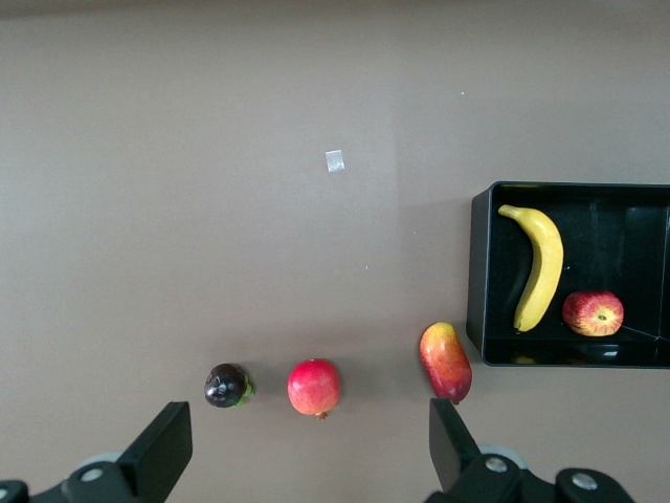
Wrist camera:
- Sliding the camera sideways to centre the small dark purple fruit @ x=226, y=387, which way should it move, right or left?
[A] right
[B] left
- B
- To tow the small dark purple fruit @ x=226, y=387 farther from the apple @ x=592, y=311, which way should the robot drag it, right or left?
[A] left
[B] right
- A
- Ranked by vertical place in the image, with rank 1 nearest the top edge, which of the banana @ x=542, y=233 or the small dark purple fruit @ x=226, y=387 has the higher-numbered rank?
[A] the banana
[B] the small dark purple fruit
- B
